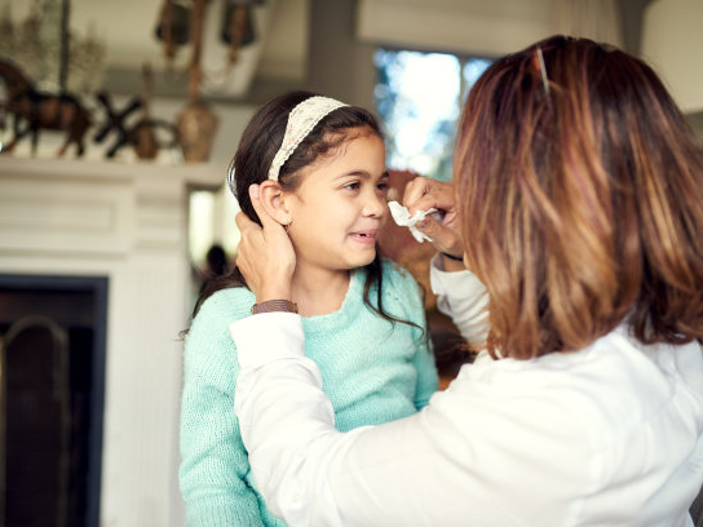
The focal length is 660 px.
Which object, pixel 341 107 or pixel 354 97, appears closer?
pixel 341 107

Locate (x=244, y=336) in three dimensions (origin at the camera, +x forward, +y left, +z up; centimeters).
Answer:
(85, 14, -9)

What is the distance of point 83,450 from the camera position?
2.38 meters

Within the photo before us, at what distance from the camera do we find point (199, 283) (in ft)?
8.39

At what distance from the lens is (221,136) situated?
2.68m

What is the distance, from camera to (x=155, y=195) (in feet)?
7.40

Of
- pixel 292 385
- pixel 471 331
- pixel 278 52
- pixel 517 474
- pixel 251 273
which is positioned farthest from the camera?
pixel 278 52

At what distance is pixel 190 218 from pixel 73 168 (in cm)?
44

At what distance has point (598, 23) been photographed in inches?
123

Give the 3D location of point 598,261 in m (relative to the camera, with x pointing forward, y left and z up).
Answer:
(0.64, -0.24, 0.00)

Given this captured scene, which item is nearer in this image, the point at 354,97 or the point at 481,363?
the point at 481,363

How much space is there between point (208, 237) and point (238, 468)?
1.67 metres

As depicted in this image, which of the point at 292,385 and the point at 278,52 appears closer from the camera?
the point at 292,385

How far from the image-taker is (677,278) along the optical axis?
0.66m

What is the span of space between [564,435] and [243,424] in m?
0.39

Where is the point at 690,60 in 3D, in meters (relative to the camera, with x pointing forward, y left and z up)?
(2.00, -1.03, 0.62)

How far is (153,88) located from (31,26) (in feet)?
1.55

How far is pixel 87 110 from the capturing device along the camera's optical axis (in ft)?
7.92

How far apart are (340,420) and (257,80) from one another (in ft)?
6.19

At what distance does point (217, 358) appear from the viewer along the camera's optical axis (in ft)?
3.48

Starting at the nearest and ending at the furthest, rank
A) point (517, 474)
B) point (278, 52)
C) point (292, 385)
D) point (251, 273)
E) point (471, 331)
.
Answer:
point (517, 474) → point (292, 385) → point (251, 273) → point (471, 331) → point (278, 52)

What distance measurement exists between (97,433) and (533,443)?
6.22 ft

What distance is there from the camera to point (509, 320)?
27.0 inches
